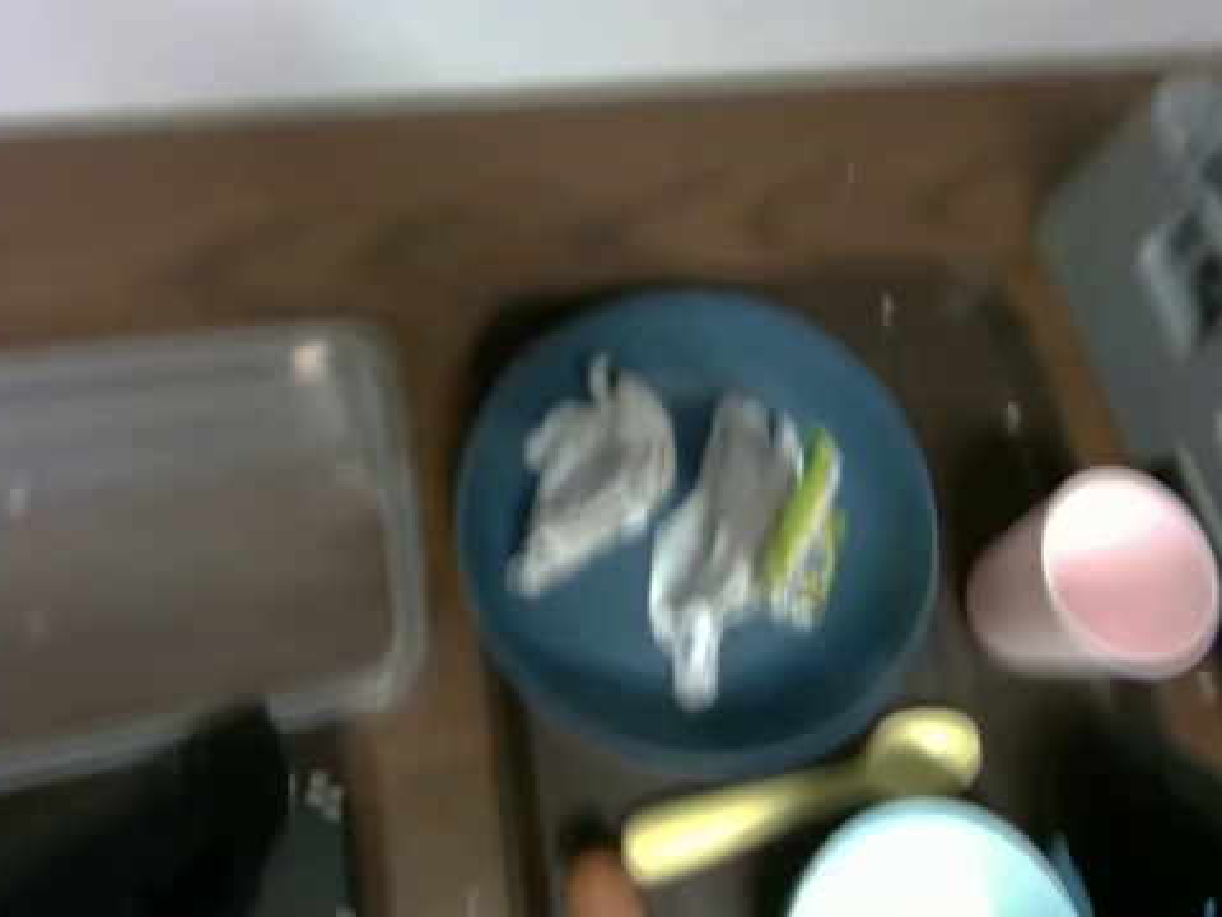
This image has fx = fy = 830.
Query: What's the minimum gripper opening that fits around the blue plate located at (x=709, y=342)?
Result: About 19.9 cm.
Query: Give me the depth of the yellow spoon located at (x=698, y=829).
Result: About 33.4 cm.
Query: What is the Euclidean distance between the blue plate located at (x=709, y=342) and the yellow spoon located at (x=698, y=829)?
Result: About 21.1 cm.
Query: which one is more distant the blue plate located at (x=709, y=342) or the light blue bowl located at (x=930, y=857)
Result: The blue plate.
